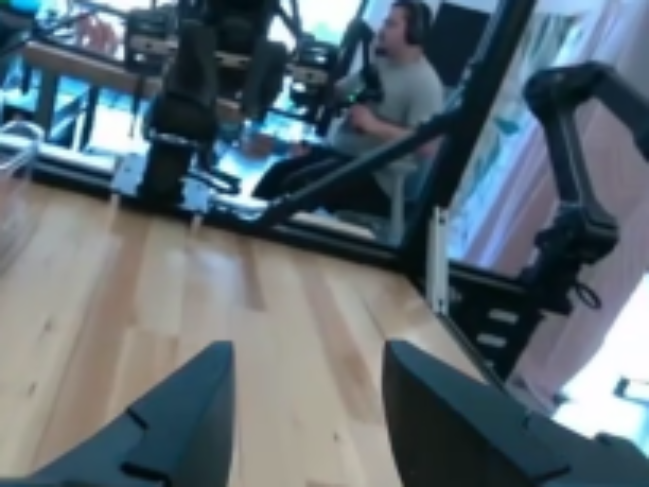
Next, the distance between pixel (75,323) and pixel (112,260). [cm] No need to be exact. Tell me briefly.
Straight line: 14 cm.

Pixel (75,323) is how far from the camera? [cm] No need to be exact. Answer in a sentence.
The depth is 43 cm.

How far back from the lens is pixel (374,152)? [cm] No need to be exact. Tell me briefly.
77 cm or so.

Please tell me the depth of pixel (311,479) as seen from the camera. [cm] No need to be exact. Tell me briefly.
Roughly 36 cm.

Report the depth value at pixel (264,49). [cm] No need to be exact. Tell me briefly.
Roughly 48 cm.

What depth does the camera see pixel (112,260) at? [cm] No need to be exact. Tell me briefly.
Depth: 56 cm.

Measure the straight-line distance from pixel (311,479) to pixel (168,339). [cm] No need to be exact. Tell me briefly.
17 cm

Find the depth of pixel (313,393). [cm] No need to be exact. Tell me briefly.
46 cm.

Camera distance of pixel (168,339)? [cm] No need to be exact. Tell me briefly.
Roughly 46 cm from the viewpoint.

